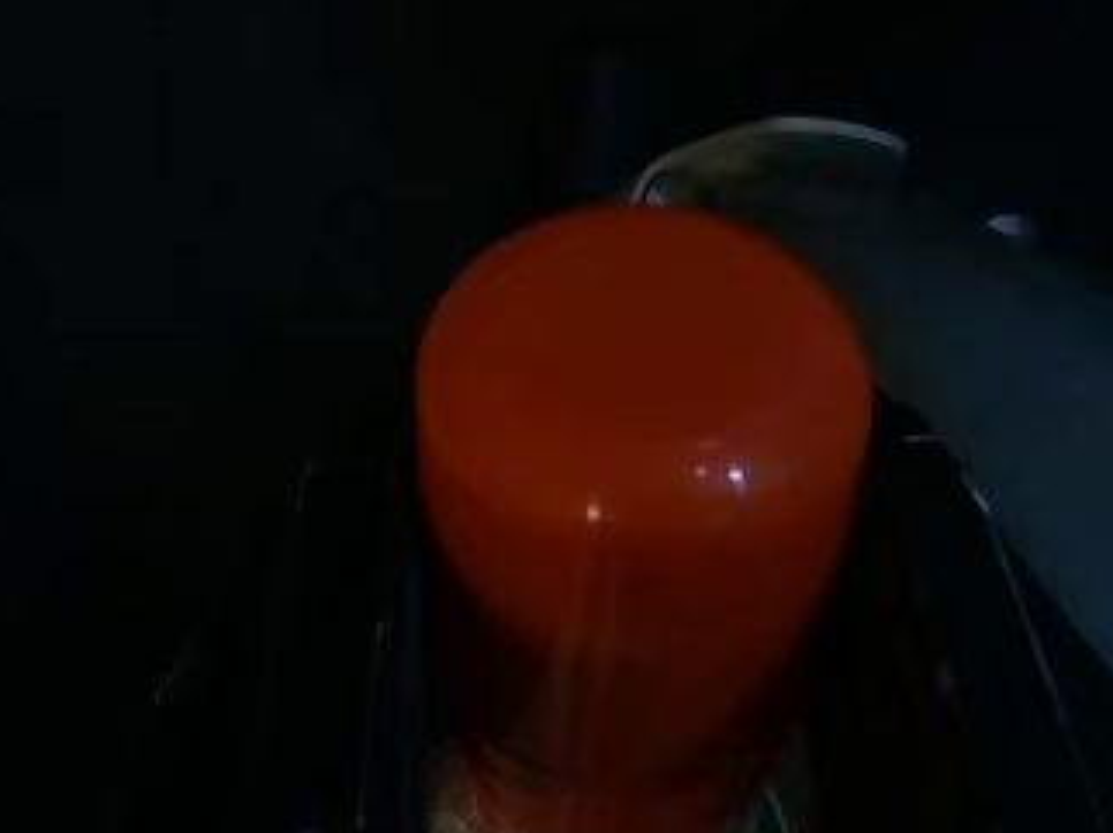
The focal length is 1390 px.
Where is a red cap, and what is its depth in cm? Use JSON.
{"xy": [648, 388], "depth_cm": 7.6}
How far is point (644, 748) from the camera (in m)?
0.08
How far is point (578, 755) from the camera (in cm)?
8.4
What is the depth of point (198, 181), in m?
0.55
